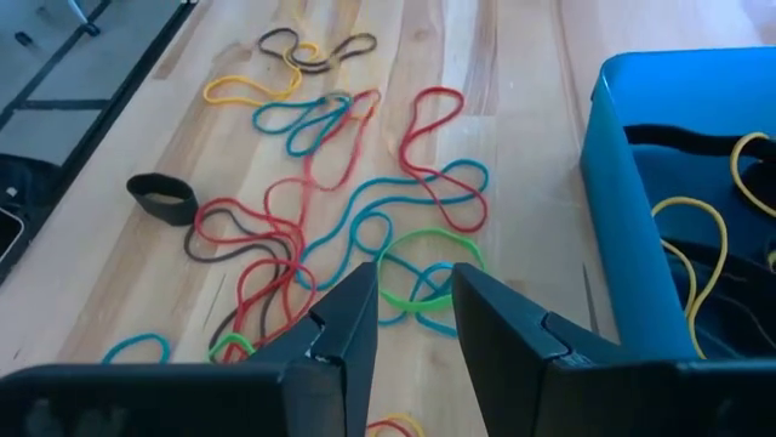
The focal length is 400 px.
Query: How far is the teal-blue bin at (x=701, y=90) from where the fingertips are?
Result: 222 millimetres.
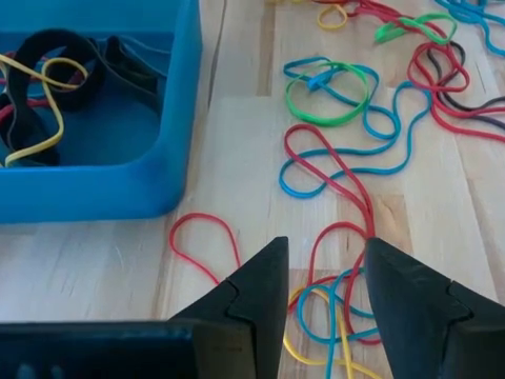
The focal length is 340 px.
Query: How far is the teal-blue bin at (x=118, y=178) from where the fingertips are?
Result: 98 millimetres.
